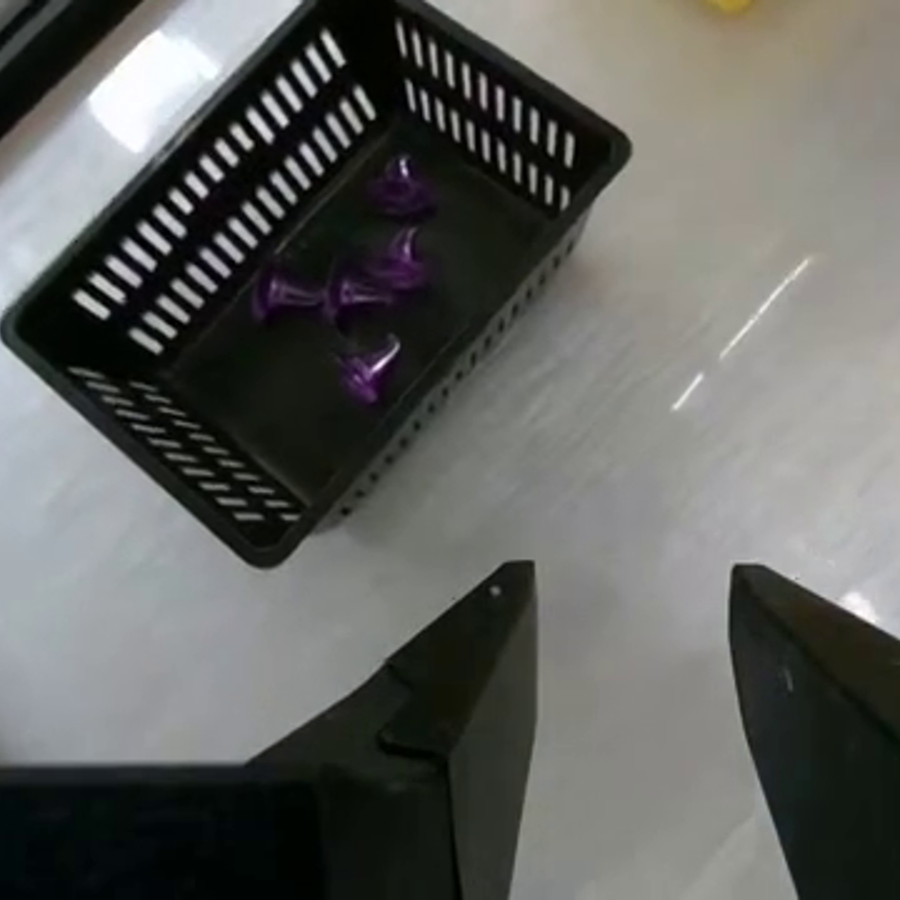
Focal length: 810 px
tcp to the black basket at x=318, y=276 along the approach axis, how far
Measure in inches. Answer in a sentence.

The black basket at x=318, y=276 lies ahead of the gripper tips, along the gripper axis, by 7 in.

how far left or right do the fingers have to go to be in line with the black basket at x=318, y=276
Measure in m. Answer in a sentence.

I need to move sideways to line up with the black basket at x=318, y=276, and the move is 0.09 m to the left.

